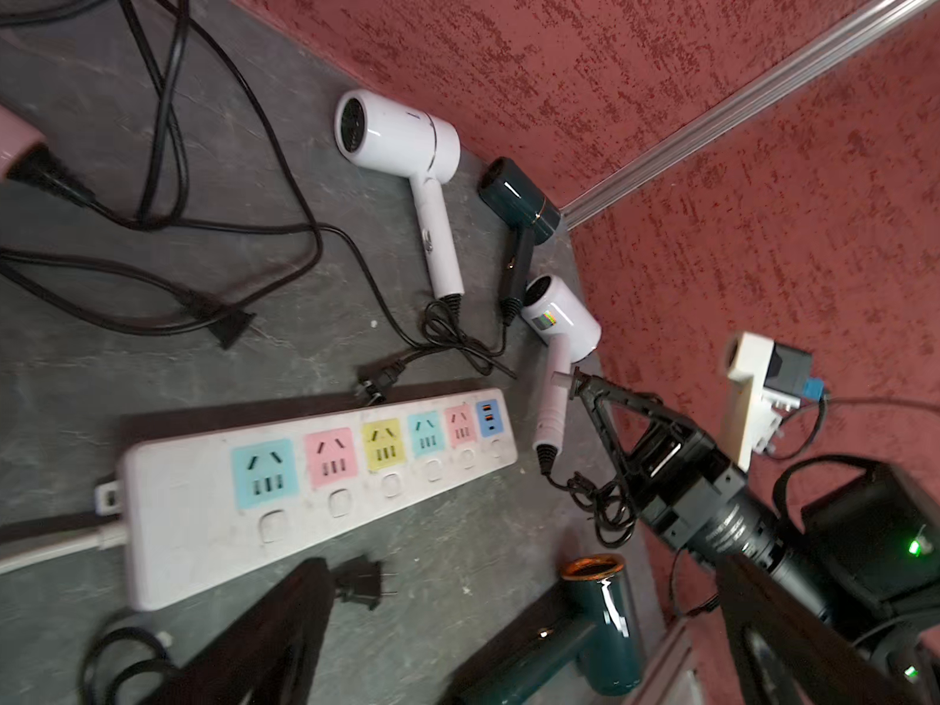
- By how much, and which way, is the white blow dryer at 392,138 off to the side of the gripper? Measure in centimeters. Reply in plain English.
- From here, 12.8cm to the left.
- Could you work out how far sideways the hand must move to line up with the black plug at 357,578? Measure in centimeters. Reply in plain English.
- Approximately 11.8cm to the left.
- Which way must you shift to be aligned with the power strip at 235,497: left or right? Reply in plain English.
- The answer is left.
